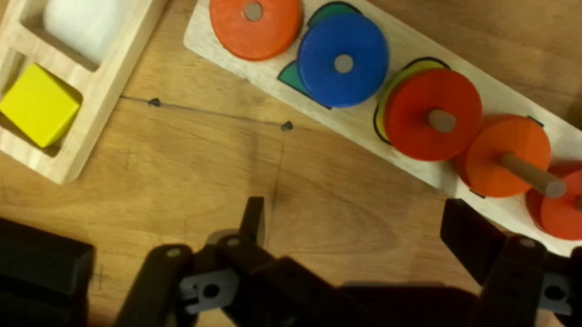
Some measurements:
From the yellow block at (41, 104), how far is the orange disc at (255, 38)?
Answer:
112 mm.
At what distance from the camera does the blue disc at (338, 86) appear?
Answer:
141 mm.
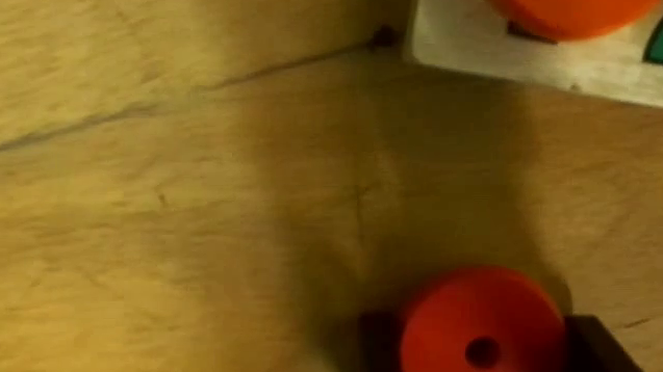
From the pale wooden board at (465, 27), how far is point (610, 213)?
Answer:
54 mm.
At what distance from the camera does the pale wooden board at (465, 27) appear?
Answer:
148 mm.
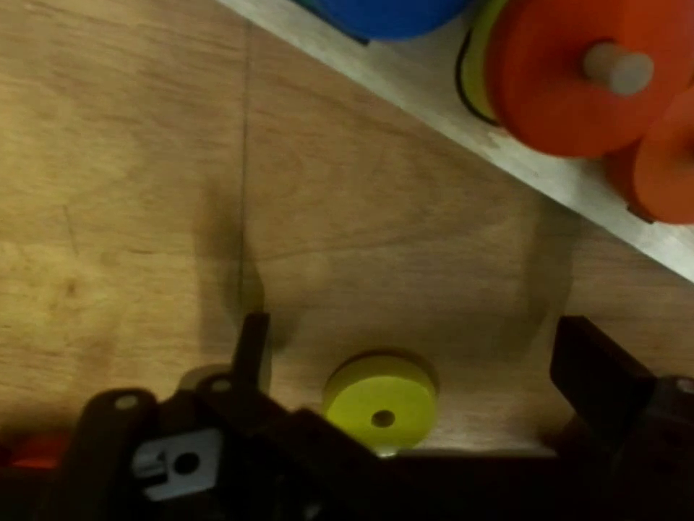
From the round yellow block at (383, 404), how far is point (328, 232)?
Answer:
61 mm.
At what distance from the camera does the round yellow block at (383, 404) appear?
Answer:
171 mm.
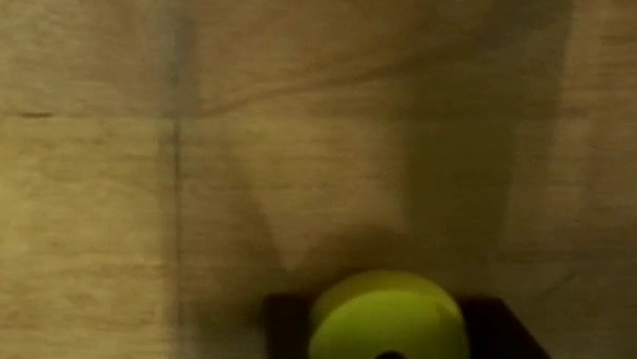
From point (154, 245), how far is the yellow block at (391, 337)?
Answer:
53 mm.
At what distance from the camera does point (420, 225) appear?
Answer:
164 mm.
